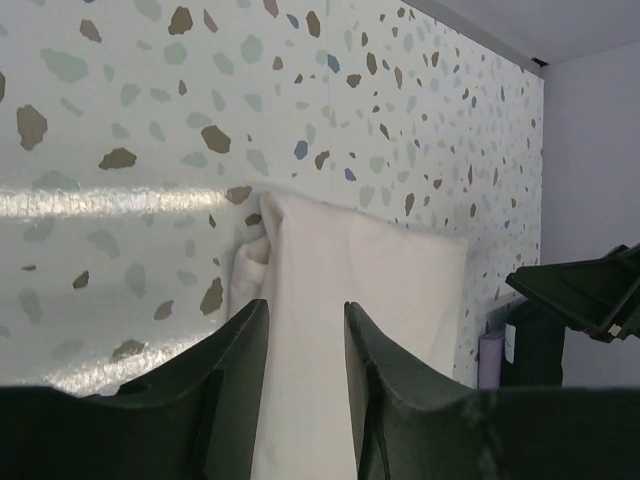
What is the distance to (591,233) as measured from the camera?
0.657m

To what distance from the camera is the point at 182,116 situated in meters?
0.234

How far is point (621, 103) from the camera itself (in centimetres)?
61.2

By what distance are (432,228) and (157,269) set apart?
0.300 metres

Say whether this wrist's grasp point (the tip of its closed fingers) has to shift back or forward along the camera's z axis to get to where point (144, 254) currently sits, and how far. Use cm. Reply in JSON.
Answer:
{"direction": "forward", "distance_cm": 7.5}

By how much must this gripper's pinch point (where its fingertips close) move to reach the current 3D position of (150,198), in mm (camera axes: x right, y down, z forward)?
(-93, -50, 76)

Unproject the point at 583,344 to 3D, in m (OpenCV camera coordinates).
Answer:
(0.455, 0.179, 0.683)

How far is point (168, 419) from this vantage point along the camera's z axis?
0.160 ft

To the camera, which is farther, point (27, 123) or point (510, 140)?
point (510, 140)

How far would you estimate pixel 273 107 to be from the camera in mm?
279

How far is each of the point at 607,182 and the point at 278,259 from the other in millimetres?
630

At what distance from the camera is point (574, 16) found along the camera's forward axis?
1.671 ft

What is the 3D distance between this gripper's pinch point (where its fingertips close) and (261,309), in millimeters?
22

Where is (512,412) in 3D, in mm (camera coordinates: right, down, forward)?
(15, 14, 32)

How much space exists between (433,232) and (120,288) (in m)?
0.323

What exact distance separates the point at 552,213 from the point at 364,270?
0.526 meters

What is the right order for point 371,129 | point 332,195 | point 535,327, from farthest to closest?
point 535,327 > point 371,129 > point 332,195

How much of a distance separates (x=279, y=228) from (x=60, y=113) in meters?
0.132

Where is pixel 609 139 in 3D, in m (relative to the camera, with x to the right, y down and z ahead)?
(0.460, -0.169, 0.626)

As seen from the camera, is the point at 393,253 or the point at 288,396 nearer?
the point at 288,396

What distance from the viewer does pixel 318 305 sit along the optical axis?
11.20 inches

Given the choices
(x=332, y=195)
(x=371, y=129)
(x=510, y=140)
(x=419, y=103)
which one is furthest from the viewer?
(x=510, y=140)

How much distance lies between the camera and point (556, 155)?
2.236 feet

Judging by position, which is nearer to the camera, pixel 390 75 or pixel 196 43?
pixel 196 43

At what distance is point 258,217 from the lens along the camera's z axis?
0.276m

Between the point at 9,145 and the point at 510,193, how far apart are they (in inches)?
22.78

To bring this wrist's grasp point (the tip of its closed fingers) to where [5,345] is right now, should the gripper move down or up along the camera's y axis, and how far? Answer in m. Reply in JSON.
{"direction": "down", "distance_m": 0.024}
